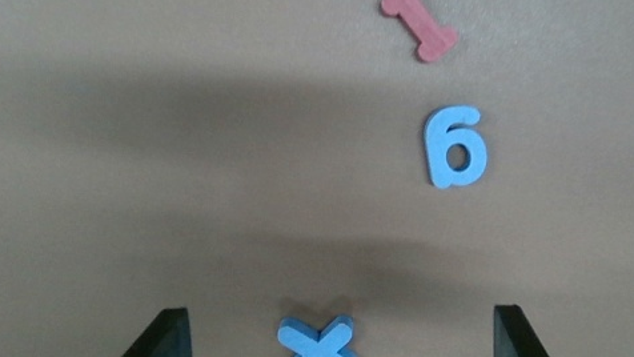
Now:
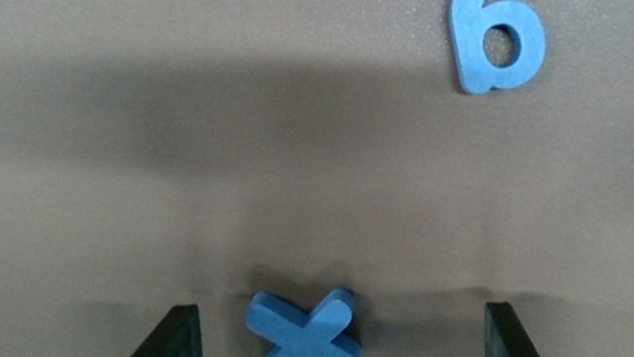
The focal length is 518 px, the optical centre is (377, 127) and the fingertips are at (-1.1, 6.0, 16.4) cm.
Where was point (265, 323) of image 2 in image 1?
[291, 339]
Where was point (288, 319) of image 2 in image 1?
[307, 335]
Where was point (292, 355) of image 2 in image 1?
out of view
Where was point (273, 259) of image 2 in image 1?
[297, 294]
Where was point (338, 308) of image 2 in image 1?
[342, 329]
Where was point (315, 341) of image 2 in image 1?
[325, 352]
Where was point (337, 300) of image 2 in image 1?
[341, 323]
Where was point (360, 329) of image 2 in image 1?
[356, 343]
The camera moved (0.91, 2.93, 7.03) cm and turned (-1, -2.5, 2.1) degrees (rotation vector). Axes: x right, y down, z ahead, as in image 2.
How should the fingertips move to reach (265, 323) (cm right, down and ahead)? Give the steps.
Match in image 1: (291, 339)
Lens distortion: small
With the camera's turn undone = (291, 339) rotated by (1, 2.5, -2.1) degrees = (322, 330)
Parallax in x = 322 - 265 = 57 px
Pixels from centre = 322 - 377 = -55 px
Depth = (focal length * move right - pixels from centre * move ahead) / parallax = (518 * 0.91 - (-55) * 7.03) / 57 = (471.38 - (-386.65)) / 57 = 858.03 / 57 = 15.1 cm
Right of the camera = (x - centre x) * depth / focal length = (265 - 377) * 15.1 / 518 = -3.3 cm
Down from the camera = (y - centre y) * depth / focal length = (323 - 127) * 15.1 / 518 = 5.7 cm
From the fingertips = (right, down, depth) - fingertips = (-3.3, 5.7, 15.1) - (-1.1, 6.0, 16.4) = (-2.2, -0.3, -1.3) cm
Would closing now pinch that exact spot? maybe
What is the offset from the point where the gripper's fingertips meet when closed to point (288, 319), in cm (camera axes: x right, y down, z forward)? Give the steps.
Match in image 1: (307, 335)
Lens distortion: small
With the camera's turn undone = (307, 335) rotated by (1, 2.5, -2.1) degrees = (338, 326)
Parallax in x = 338 - 288 = 50 px
Pixels from centre = 338 - 377 = -39 px
Depth = (focal length * move right - pixels from centre * move ahead) / parallax = (518 * 0.91 - (-39) * 7.03) / 50 = (471.38 - (-274.17)) / 50 = 745.55 / 50 = 14.9 cm
Right of the camera = (x - centre x) * depth / focal length = (288 - 377) * 14.9 / 518 = -2.6 cm
Down from the camera = (y - centre y) * depth / focal length = (319 - 127) * 14.9 / 518 = 5.5 cm
From the fingertips = (right, down, depth) - fingertips = (-2.6, 5.5, 14.9) - (-1.1, 6.0, 16.4) = (-1.5, -0.5, -1.5) cm
Would closing now pinch that exact spot? yes
